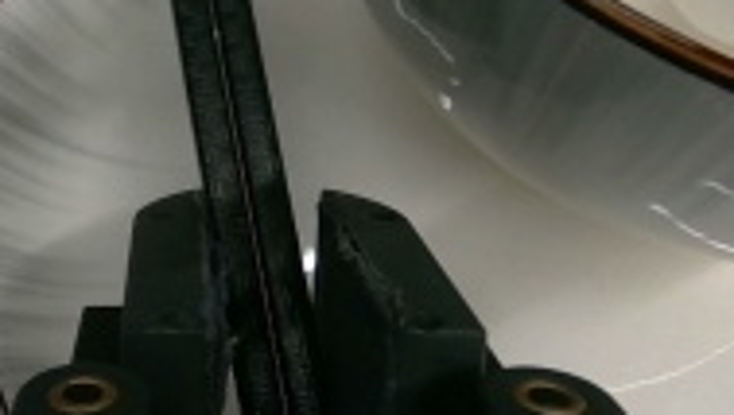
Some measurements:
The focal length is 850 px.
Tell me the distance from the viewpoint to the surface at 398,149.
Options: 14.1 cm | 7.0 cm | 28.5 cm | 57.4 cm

14.1 cm

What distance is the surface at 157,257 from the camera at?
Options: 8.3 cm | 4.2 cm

8.3 cm

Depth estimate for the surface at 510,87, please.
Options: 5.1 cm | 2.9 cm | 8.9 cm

8.9 cm

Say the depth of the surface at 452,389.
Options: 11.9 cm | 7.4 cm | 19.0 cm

7.4 cm

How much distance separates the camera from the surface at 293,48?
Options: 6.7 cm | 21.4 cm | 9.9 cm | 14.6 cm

14.6 cm

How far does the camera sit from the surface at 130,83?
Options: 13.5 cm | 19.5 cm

13.5 cm

